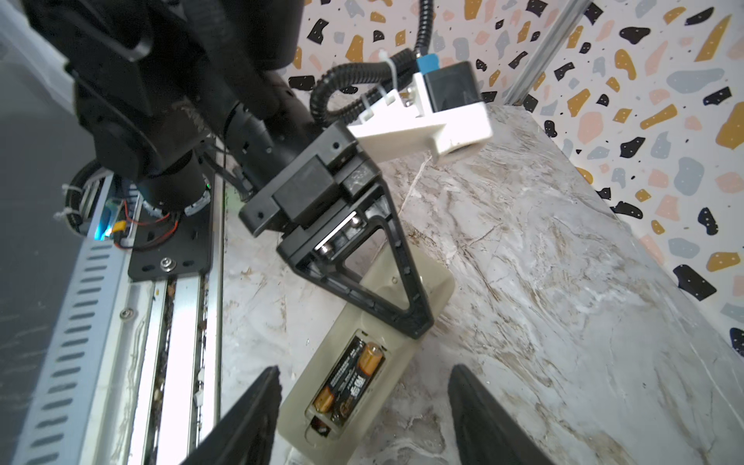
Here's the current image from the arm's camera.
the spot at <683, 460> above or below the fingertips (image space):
below
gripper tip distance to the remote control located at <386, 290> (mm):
61
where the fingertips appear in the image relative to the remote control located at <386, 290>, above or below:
below
